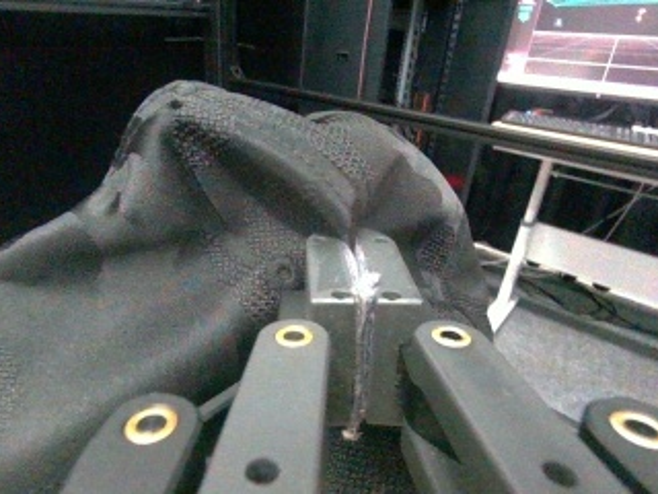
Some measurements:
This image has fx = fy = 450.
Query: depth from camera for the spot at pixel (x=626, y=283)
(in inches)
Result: Approx. 60.1 inches.
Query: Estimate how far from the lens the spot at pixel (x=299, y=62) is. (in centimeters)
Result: Approx. 140.4 centimeters.
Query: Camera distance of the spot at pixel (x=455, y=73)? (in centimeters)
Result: Approx. 195.1 centimeters.
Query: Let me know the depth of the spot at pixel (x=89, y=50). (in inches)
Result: Approx. 44.4 inches.
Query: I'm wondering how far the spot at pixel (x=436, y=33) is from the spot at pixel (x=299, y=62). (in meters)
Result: Approx. 0.835 meters.
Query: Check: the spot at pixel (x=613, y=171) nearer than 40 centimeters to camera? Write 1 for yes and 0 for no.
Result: 0
